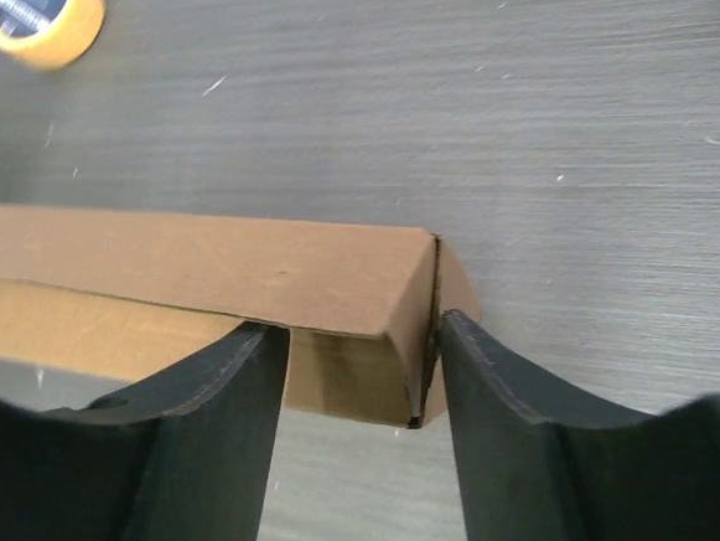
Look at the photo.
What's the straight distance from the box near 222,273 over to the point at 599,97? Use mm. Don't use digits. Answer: three hundred three millimetres
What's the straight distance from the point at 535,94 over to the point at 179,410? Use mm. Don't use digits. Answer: three hundred forty-five millimetres
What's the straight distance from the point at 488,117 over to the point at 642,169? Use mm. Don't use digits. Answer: one hundred ten millimetres
